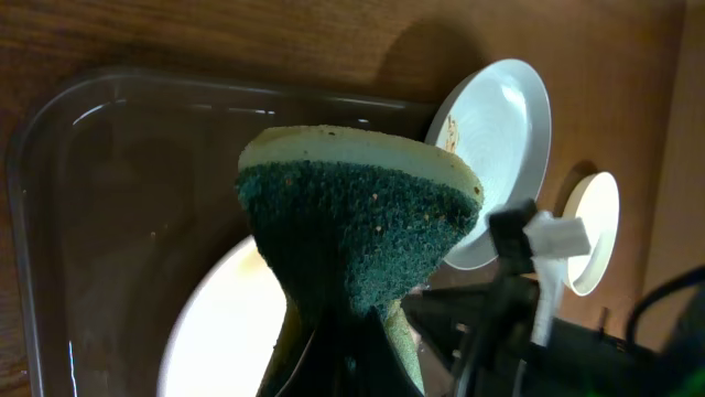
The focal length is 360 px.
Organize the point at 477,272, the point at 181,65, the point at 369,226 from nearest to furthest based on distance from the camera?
the point at 369,226
the point at 181,65
the point at 477,272

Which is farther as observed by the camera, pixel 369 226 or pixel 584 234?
pixel 584 234

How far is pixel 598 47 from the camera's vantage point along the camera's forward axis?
1.628 feet

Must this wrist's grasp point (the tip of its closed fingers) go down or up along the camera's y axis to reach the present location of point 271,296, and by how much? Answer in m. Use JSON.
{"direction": "down", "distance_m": 0.030}

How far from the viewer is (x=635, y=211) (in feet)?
2.292

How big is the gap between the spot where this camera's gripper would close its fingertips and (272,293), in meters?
0.151

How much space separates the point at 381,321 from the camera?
8.4cm

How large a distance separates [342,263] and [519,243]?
0.535 ft

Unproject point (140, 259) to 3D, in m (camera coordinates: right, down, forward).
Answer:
(-0.110, 0.032, 0.185)

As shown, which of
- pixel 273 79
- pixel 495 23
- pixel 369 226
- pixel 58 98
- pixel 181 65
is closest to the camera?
pixel 369 226

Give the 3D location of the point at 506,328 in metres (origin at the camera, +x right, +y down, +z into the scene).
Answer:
(0.097, 0.082, 0.225)

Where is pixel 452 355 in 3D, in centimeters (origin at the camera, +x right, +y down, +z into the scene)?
(7.0, 11.1, 25.1)

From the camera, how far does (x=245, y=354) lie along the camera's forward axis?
22.6 centimetres

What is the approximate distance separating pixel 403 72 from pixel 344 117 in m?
0.068

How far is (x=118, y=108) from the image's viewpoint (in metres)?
0.170

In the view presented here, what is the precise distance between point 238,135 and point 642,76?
2.409 feet

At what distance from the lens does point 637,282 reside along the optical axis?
2.560ft

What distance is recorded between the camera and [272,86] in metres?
0.216

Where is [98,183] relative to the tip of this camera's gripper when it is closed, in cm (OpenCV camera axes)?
(-12.1, -4.1, 7.4)

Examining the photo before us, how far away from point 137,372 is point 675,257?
3.355 ft

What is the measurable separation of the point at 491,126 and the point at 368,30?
6.16 inches

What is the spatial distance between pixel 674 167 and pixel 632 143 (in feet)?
0.771

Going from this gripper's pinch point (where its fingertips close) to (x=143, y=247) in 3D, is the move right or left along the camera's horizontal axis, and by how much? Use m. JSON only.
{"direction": "left", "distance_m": 0.108}

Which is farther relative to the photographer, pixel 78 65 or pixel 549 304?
pixel 549 304

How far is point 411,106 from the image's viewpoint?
0.942 ft

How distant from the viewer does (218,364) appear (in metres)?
0.216

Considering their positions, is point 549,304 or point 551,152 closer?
point 549,304
